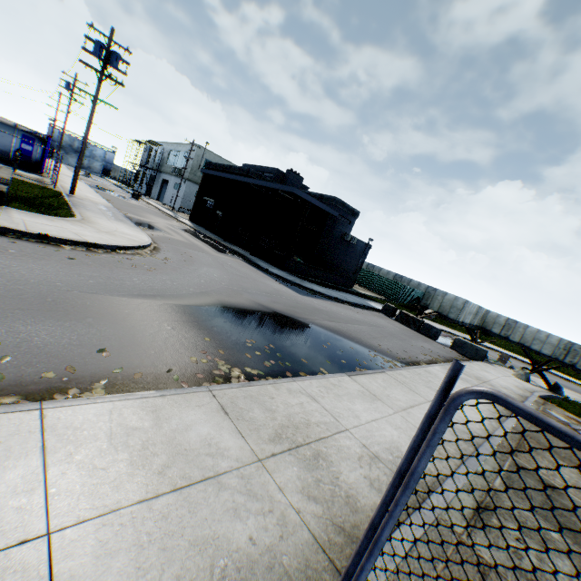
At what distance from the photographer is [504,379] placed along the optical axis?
560 inches

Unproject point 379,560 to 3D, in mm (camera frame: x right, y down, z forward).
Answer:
(847, 2586, 2781)

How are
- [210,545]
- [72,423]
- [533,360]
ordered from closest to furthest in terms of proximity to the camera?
[210,545]
[72,423]
[533,360]

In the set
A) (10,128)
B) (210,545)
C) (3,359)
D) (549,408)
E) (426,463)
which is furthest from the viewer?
(10,128)

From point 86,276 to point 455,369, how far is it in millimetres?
8243

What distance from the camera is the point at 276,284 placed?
16.5 metres

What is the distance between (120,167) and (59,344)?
7652cm

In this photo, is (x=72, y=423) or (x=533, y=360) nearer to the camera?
(x=72, y=423)

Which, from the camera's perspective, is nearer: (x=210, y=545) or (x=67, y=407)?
(x=210, y=545)

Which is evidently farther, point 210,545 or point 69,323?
point 69,323

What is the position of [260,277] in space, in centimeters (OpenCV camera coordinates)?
(-172, -77, 1691)

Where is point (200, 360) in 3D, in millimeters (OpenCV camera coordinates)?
(-1691, 1317, 5438)

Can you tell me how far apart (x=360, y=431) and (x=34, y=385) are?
4603 millimetres

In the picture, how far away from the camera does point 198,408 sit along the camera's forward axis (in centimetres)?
385

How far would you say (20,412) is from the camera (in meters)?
2.84

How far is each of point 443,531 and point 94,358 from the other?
5.18m

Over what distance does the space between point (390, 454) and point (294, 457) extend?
179 cm

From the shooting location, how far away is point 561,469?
6.44m

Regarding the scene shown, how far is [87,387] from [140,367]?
854 millimetres

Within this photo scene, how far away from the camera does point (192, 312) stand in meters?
7.58

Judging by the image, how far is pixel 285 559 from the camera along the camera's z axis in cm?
247

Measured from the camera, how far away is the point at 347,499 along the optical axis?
11.0ft

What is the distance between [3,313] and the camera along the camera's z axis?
455cm
